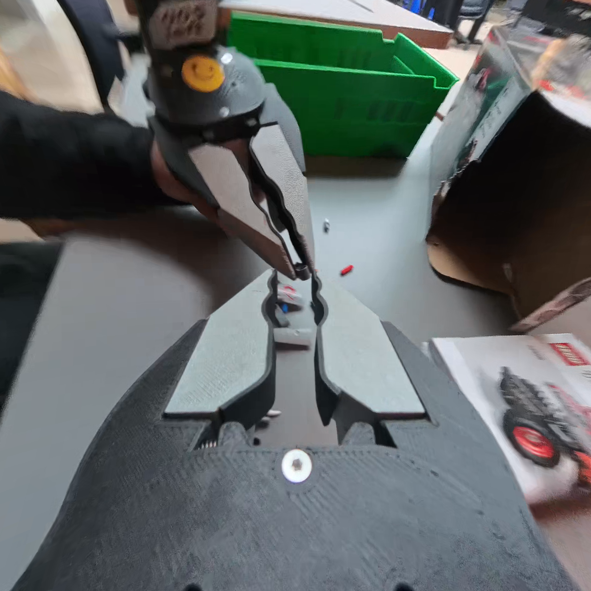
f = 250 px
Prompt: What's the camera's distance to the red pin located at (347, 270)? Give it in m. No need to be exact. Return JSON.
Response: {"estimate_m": 0.25}

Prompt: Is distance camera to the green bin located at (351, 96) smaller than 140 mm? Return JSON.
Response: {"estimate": false}

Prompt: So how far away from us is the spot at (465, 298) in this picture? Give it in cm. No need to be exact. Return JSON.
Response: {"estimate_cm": 25}

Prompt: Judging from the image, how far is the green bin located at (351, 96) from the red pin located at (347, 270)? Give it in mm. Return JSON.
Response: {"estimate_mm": 231}

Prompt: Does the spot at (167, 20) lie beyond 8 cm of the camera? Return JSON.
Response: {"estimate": true}

